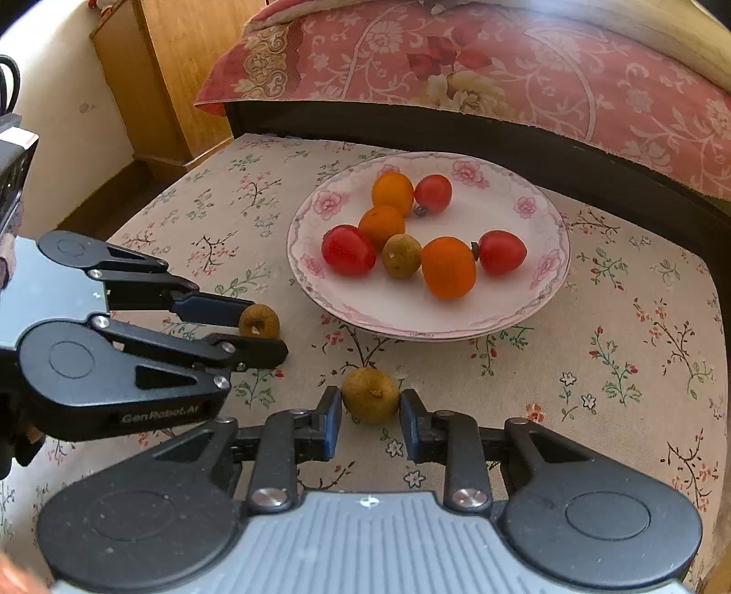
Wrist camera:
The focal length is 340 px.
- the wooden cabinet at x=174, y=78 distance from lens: 21.2 inches
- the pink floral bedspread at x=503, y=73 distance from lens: 8.6 inches
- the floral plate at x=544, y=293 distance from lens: 6.4 inches
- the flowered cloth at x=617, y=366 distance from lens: 6.4 inches
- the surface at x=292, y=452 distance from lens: 2.9 inches
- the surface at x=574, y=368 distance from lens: 6.6 inches
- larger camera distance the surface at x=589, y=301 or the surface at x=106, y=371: the surface at x=589, y=301
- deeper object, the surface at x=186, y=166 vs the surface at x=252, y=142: the surface at x=186, y=166
